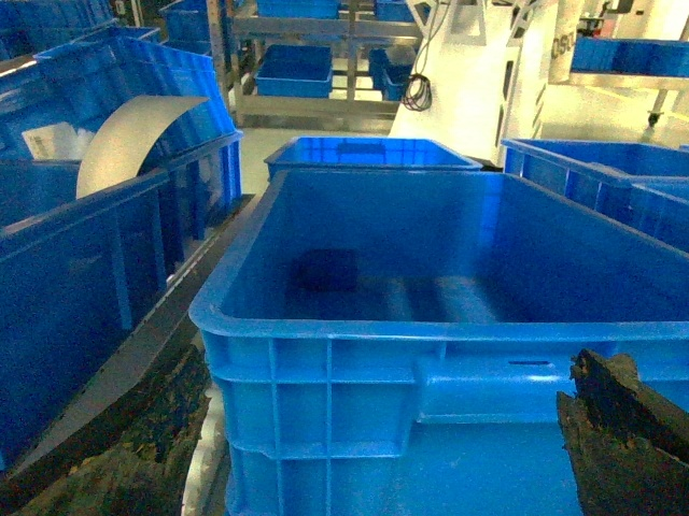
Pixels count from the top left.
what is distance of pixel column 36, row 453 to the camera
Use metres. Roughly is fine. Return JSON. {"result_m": 0.31}
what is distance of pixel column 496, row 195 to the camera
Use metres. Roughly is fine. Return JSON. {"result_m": 0.60}
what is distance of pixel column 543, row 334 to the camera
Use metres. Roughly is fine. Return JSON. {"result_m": 0.20}
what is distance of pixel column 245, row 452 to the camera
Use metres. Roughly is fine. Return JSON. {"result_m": 0.23}
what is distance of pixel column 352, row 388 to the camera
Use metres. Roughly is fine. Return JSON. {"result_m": 0.21}
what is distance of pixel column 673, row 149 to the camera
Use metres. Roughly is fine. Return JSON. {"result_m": 0.92}
